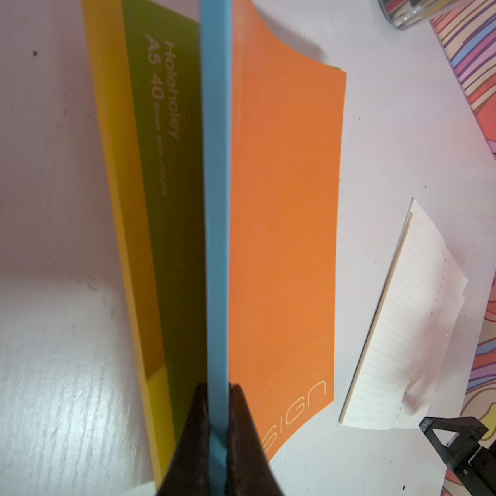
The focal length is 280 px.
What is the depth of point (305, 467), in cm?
24.1
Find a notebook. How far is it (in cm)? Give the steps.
Position in the image: (399, 369)
Edges: (379, 429), (442, 238)
Apparent size = √((442 − 379)² + (429 − 238)²) = 201 px
Actual size ≈ 23.9 cm
Depth = focal length × actual size ÷ apparent size = 280 × 23.9 ÷ 201 = 33.3 cm
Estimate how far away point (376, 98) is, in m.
0.22
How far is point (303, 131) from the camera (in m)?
0.14
